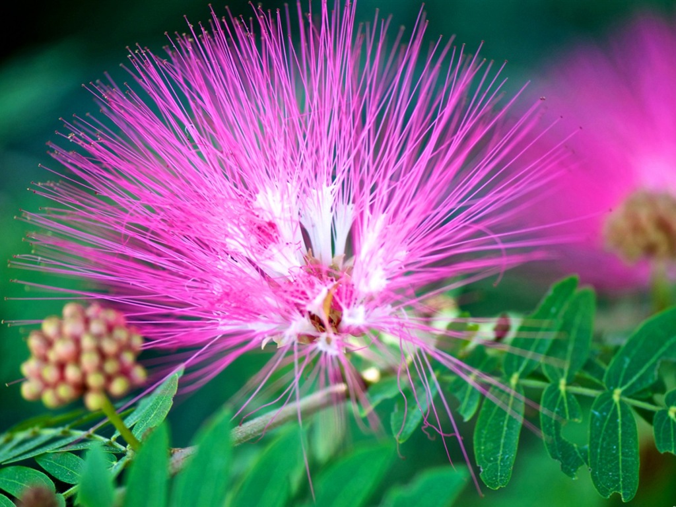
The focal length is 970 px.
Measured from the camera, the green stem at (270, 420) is 4.6 inches away.
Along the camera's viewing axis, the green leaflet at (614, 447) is 4.4 inches out.
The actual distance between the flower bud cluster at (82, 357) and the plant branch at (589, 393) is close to 2.4 inches.
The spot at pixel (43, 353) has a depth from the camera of 3.9 inches.
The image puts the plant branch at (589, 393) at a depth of 4.7 inches.
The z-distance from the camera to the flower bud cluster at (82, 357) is 3.9 inches.
